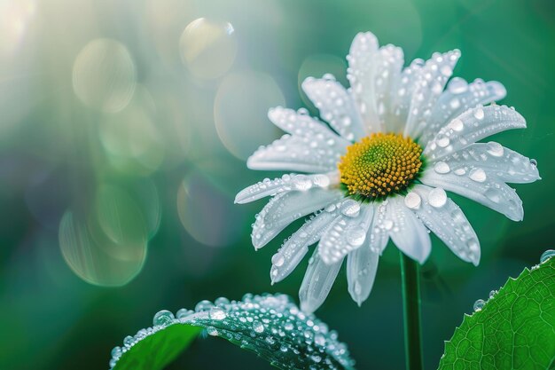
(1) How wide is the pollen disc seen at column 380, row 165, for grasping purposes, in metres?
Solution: Best guess: 0.015 m.
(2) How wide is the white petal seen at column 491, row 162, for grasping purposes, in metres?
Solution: Best guess: 0.005 m.
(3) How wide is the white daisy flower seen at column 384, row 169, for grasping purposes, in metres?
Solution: Best guess: 0.050 m.
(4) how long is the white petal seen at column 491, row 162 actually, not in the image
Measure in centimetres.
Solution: Estimated 1.6 cm.
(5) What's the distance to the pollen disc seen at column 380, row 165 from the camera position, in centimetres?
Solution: The depth is 16.9 cm.
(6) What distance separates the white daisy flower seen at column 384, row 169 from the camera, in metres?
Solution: 0.168 m or so.
